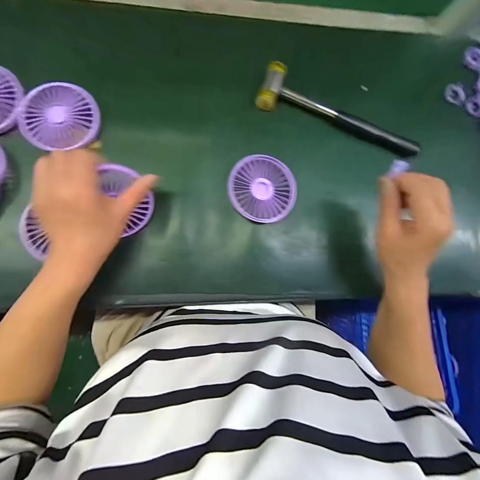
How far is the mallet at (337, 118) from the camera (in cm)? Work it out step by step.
Edge pixels: (258, 90), (419, 145)
Physical size ~ 23.7 cm
Size in pixels = sqrt((419 - 258)**2 + (145 - 90)**2) = 170 px
Focal length ~ 260 px
Depth = focal length * physical size / size in pixels = 260 * 23.7 / 170 = 36.2 cm
